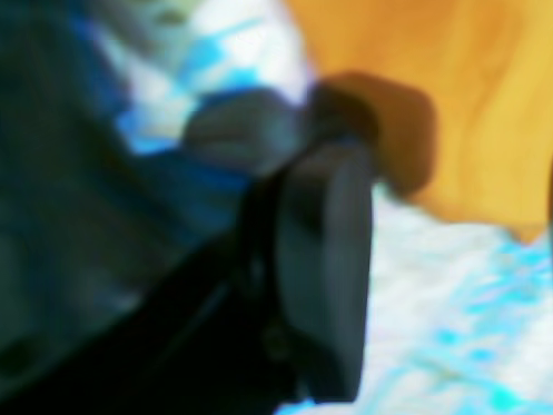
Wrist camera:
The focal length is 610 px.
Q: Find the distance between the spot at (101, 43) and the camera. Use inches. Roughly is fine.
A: 5 inches.
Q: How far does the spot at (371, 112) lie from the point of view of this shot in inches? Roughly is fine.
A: 6 inches.
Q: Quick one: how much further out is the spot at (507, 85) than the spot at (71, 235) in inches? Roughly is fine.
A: 1 inch.
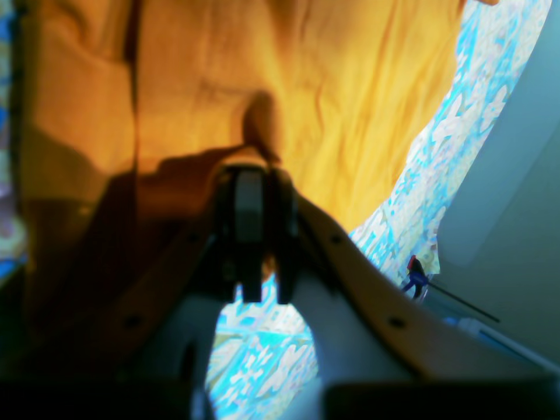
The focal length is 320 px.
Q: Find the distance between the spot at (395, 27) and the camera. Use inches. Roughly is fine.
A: 7 inches.
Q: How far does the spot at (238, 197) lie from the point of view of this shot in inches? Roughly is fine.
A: 4 inches.
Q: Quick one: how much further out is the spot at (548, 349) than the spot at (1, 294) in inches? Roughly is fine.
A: 23 inches.
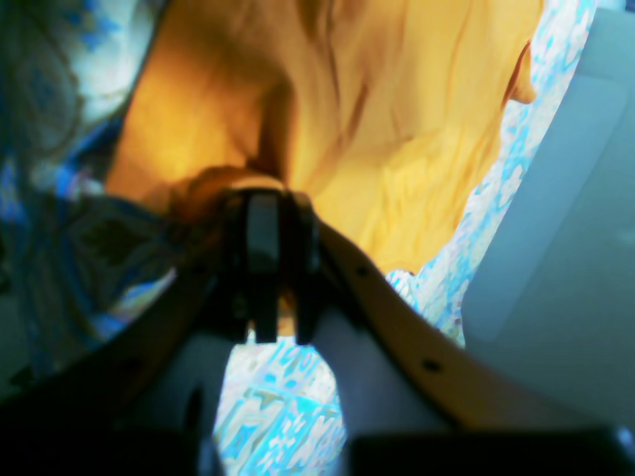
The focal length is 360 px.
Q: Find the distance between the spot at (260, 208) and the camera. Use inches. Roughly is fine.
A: 4 inches.
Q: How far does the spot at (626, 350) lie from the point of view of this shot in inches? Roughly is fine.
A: 28 inches.
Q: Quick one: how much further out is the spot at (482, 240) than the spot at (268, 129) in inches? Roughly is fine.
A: 23 inches.
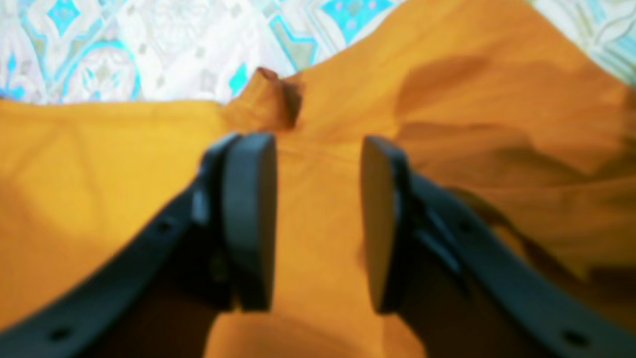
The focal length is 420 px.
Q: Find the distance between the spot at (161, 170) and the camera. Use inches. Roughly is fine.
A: 10 inches.
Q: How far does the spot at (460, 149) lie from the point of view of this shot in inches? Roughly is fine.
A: 7 inches.
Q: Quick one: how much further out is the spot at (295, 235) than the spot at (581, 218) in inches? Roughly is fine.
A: 2 inches.
